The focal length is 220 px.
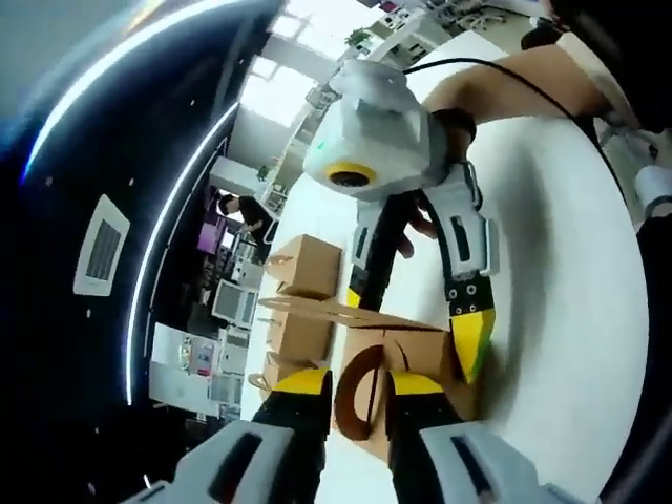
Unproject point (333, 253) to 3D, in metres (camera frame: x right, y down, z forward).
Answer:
(-0.038, -0.035, 0.442)

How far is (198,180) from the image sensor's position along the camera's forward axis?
13.901 ft

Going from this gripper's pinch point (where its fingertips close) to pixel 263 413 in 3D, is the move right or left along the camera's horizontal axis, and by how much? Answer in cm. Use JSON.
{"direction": "left", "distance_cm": 3.5}

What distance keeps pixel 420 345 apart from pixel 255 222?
2.446 meters

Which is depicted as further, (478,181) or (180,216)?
(180,216)

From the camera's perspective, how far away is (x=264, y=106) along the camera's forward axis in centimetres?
392.5

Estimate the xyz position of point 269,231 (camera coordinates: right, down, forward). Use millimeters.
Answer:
(-925, -441, 2317)

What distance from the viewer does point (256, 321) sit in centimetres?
97.6

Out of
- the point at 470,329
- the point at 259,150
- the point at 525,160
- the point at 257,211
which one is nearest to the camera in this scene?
the point at 470,329

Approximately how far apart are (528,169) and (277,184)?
16.482 feet

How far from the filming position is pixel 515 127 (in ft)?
0.605

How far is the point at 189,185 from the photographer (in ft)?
12.824

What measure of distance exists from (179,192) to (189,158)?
36.87 inches

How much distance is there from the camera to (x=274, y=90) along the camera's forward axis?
11.614 feet

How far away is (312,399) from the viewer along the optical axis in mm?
88

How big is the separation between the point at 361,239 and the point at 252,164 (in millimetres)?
7067

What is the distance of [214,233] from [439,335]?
3.364 metres

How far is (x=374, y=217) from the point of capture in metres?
0.179

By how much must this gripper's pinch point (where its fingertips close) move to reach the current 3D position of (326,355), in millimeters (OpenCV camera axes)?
(-47, 106, 265)

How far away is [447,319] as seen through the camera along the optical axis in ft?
0.722

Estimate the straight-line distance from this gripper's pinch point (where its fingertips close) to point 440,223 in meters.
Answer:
0.101

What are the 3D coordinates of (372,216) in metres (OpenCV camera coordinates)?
(0.016, -0.045, 0.180)

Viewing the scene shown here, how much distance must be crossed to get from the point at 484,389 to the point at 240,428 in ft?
0.649

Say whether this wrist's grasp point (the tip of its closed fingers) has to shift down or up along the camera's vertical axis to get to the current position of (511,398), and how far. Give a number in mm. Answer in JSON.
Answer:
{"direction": "down", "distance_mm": 60}

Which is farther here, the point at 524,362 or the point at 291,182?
the point at 291,182

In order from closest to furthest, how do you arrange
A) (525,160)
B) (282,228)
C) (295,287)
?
(525,160) → (295,287) → (282,228)

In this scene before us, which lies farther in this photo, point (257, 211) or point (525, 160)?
point (257, 211)
